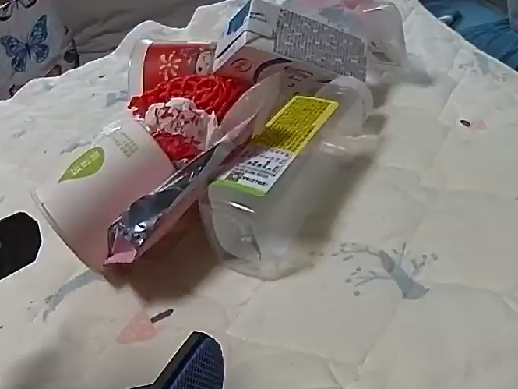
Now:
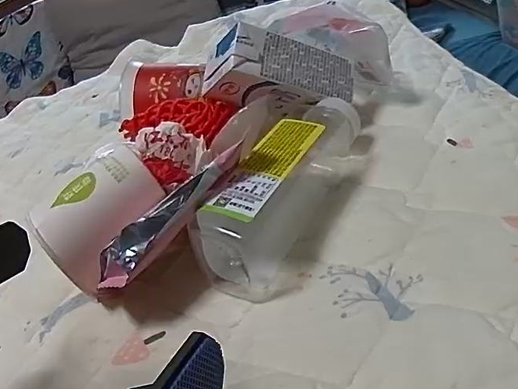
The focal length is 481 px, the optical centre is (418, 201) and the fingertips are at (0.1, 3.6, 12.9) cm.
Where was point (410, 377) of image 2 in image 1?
[423, 356]
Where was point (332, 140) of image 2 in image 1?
[344, 119]
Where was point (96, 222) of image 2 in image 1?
[104, 197]
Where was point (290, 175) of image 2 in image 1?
[302, 152]
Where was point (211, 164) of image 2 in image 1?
[223, 138]
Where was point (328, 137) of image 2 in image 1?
[341, 115]
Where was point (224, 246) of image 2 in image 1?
[236, 221]
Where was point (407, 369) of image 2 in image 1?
[421, 347]
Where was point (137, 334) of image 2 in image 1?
[144, 312]
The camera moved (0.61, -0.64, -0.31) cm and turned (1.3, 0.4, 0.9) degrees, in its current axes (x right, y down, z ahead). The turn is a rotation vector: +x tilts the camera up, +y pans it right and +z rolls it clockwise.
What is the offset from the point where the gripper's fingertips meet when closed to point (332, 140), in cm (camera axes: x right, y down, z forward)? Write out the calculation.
Same point in image 1: (344, 119)
Lens distortion: small
With the camera's turn undone = (344, 119) rotated by (-1.3, -0.4, -0.9) degrees = (340, 131)
Parallax in y = 131 - 140 = -9 px, too small to triangulate
Depth ≈ 34.4 cm
Right of the camera ≈ -6.3 cm
Down from the camera ≈ -4.4 cm
From the fingertips = (right, down, depth) - fingertips = (-6.3, -4.4, 34.4) - (0.1, 3.6, 12.9) = (-6.4, -8.0, 21.5) cm
Between the fingers? no
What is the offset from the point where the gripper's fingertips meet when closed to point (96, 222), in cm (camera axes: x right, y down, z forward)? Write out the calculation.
Same point in image 1: (104, 197)
Lens distortion: too large to triangulate
Depth ≈ 23.6 cm
Right of the camera ≈ -18.9 cm
Down from the camera ≈ 1.2 cm
From the fingertips = (right, down, depth) - fingertips = (-18.9, 1.2, 23.6) - (0.1, 3.6, 12.9) = (-19.0, -2.4, 10.7) cm
Between the fingers? no
